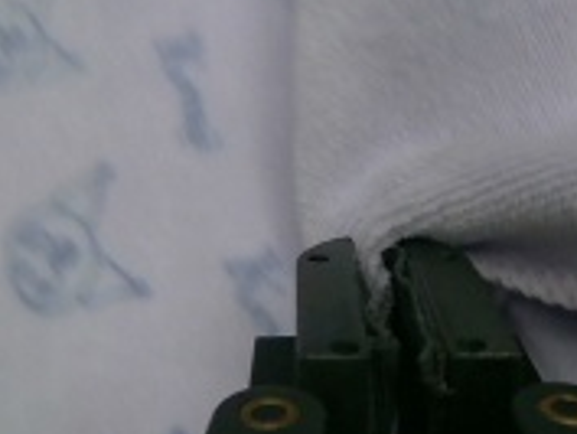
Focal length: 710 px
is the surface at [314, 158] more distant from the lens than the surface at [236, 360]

Yep

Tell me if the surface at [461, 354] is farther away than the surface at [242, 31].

Nope

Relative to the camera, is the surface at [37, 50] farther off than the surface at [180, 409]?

Yep

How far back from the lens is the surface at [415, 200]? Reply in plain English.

Looking through the camera, the surface at [415, 200] is about 10.8 centimeters away.

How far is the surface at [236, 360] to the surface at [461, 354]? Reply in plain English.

Measured point to point, the surface at [236, 360] and the surface at [461, 354] are 3.5 centimeters apart.

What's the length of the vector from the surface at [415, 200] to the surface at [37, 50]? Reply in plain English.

The surface at [37, 50] lies at a distance from the surface at [415, 200] of about 8.5 centimeters.

